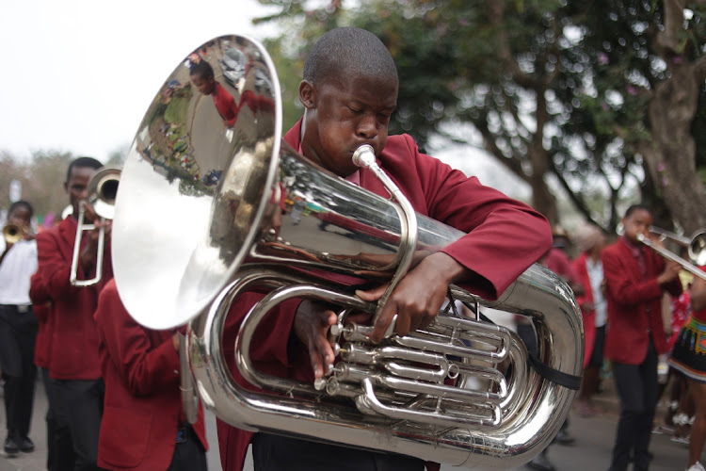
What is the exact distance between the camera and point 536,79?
33.4 ft

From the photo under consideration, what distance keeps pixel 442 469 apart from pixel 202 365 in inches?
161

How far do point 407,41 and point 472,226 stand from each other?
10.4 metres

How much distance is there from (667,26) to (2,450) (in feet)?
21.5

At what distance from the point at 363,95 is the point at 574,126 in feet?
35.3

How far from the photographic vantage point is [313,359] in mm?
1659

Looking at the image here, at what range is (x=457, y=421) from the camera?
1749 millimetres

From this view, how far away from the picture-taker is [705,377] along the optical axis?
15.9 feet

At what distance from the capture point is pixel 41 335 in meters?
4.59

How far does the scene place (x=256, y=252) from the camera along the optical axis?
1.52m

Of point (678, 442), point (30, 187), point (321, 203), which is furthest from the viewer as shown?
point (30, 187)

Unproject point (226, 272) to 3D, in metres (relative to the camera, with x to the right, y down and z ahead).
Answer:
(-0.27, 0.08, 1.48)

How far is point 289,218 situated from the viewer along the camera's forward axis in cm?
151

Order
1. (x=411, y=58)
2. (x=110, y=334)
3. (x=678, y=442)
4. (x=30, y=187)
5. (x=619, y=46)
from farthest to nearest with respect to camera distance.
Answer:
(x=30, y=187) → (x=411, y=58) → (x=619, y=46) → (x=678, y=442) → (x=110, y=334)

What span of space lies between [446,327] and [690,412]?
18.0 feet

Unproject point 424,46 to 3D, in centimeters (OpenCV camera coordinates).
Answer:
(121, -322, 1179)

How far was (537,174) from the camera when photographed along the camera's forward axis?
11.2 meters

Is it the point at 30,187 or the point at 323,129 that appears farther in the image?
the point at 30,187

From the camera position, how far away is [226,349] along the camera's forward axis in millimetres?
1798

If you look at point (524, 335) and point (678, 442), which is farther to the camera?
point (678, 442)

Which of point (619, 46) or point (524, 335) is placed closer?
point (524, 335)

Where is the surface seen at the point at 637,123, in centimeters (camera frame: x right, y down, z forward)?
(300, -117, 727)

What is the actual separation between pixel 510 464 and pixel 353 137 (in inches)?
39.9
